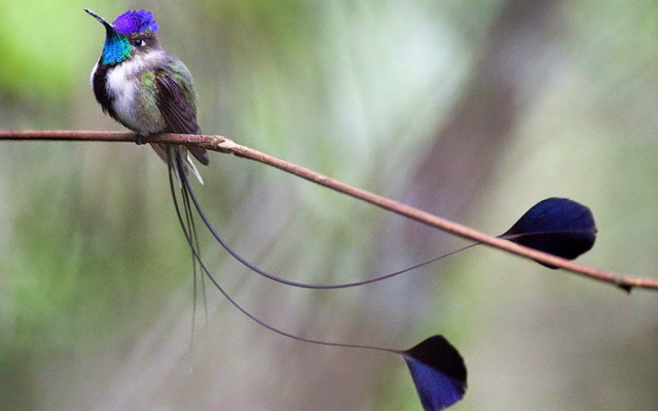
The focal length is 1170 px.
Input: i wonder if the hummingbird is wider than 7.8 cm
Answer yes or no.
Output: No
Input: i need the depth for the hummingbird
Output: About 44.3 cm
